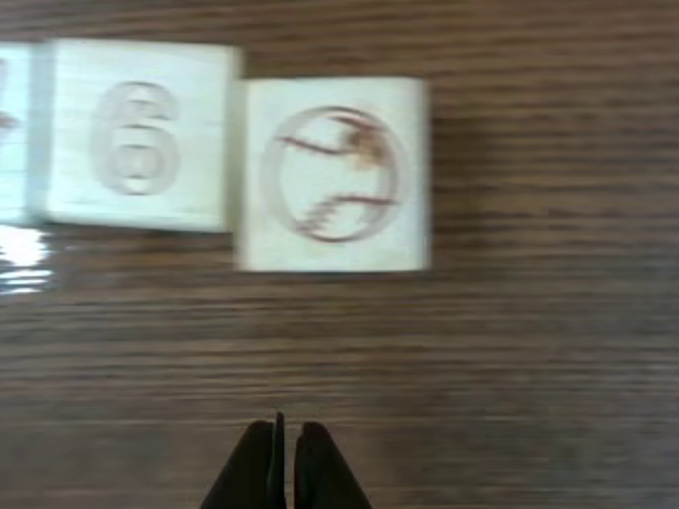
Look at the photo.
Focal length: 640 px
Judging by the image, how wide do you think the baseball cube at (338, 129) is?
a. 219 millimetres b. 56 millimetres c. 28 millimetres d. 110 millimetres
c.

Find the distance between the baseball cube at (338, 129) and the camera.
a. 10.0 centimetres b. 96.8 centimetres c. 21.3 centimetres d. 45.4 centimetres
a.

